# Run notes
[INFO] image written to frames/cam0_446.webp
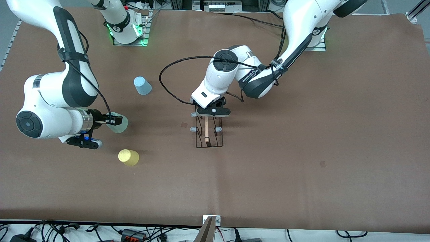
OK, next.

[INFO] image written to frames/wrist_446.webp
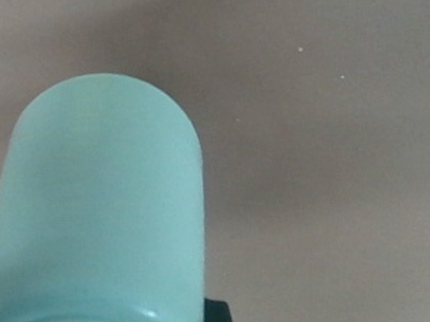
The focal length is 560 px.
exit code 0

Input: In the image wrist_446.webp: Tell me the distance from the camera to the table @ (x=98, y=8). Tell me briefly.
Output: Looks like 304 millimeters.
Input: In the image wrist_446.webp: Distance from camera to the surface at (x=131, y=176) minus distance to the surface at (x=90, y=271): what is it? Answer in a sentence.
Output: It's 28 millimeters farther away.
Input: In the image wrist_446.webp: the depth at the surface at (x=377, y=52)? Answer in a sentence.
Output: It's roughly 335 millimeters from the lens.
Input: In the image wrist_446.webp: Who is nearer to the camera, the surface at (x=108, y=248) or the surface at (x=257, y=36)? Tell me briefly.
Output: Closer: the surface at (x=108, y=248)
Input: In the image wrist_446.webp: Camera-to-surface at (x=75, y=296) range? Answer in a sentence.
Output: It's roughly 117 millimeters from the lens.
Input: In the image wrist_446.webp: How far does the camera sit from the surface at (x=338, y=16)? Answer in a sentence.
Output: The camera is 321 millimeters from the surface at (x=338, y=16).
